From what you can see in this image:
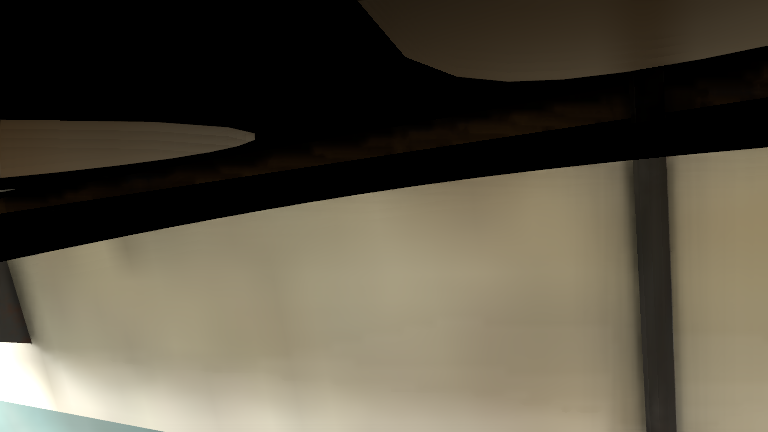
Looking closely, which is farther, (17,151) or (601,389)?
(601,389)

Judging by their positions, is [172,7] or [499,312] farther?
[499,312]

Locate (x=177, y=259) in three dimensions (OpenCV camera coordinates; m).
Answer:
(-0.208, 0.044, 0.387)

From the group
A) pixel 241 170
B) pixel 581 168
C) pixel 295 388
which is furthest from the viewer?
pixel 295 388

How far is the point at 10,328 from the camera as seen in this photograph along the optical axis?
501 millimetres

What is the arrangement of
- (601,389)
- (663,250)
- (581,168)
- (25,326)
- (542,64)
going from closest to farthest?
(542,64), (663,250), (581,168), (601,389), (25,326)

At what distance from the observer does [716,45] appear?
148 mm

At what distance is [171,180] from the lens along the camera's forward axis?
36.9cm

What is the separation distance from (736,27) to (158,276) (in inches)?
18.20

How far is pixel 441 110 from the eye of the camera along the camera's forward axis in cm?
24.1

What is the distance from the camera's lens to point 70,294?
1.529ft

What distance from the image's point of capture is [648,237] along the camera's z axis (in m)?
0.22

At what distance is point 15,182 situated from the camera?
30.8 cm

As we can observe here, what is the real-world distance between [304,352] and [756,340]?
320 millimetres

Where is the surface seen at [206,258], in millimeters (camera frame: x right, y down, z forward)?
(-172, 41, 372)

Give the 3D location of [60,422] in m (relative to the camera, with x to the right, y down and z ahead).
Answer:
(-0.448, 0.286, 0.534)

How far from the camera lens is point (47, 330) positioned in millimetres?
500

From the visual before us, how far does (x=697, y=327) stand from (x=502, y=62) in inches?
8.84

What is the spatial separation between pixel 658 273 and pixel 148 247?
0.44 meters

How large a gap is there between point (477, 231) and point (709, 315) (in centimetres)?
14.4

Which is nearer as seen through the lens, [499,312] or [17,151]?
[17,151]

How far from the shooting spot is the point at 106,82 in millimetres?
79

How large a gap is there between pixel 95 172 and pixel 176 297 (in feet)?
0.47
